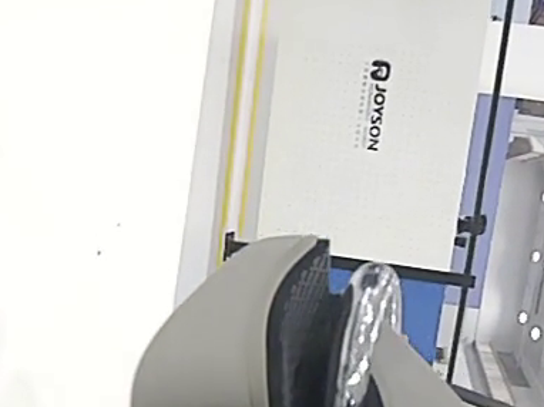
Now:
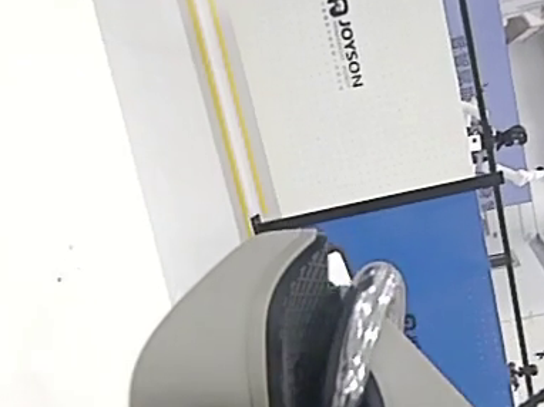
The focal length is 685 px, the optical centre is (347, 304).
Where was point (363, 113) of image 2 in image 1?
[367, 175]
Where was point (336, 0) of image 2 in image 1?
[380, 66]
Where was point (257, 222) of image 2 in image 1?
[230, 240]
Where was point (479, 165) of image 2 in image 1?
[455, 263]
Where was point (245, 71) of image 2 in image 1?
[270, 96]
